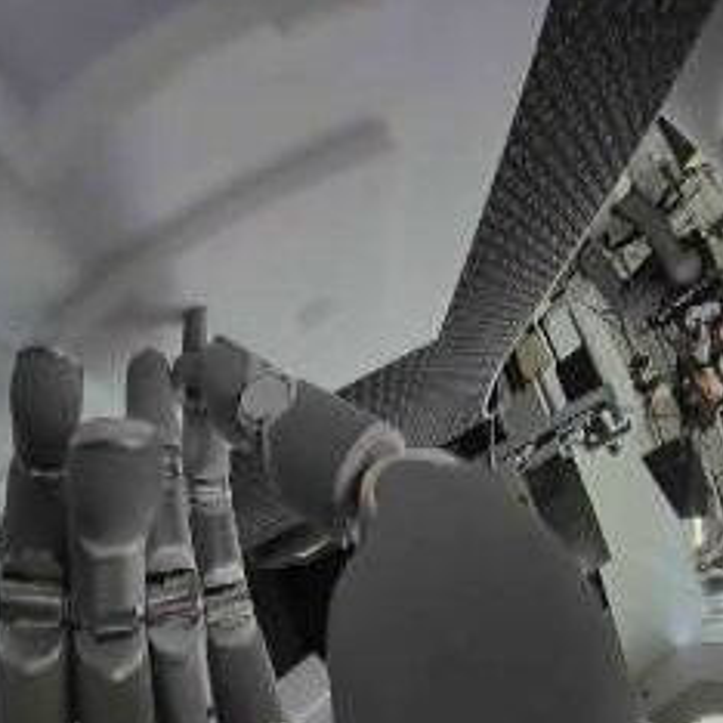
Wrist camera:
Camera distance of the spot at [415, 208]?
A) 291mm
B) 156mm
B) 156mm
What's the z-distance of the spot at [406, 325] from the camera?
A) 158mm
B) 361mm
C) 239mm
C) 239mm
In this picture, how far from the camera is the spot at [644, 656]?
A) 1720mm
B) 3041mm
B) 3041mm
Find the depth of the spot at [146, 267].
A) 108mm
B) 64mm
A) 108mm
